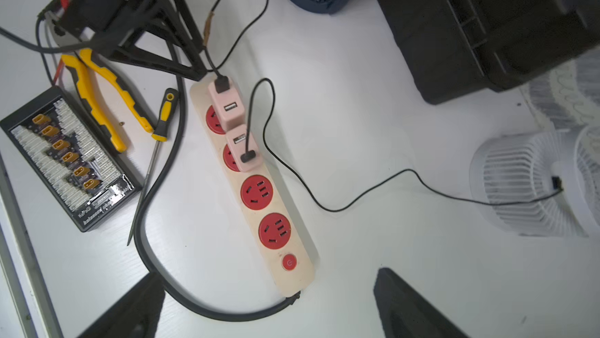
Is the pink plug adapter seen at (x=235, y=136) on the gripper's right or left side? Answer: Relative to my fingers, the pink plug adapter seen at (x=235, y=136) is on my left.
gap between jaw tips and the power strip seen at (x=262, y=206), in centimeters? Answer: Measured at the fingertips, my distance to the power strip seen at (x=262, y=206) is 16.9 cm.
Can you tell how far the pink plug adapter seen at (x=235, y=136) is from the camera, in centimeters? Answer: The distance from the camera to the pink plug adapter seen at (x=235, y=136) comes out to 24.6 cm.
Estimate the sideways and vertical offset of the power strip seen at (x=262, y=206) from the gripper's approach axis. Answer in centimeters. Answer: To line the gripper up with the power strip seen at (x=262, y=206) in its own frame, it should move 0.7 cm left and 8.1 cm down.
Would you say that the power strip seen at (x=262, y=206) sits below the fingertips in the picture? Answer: No.
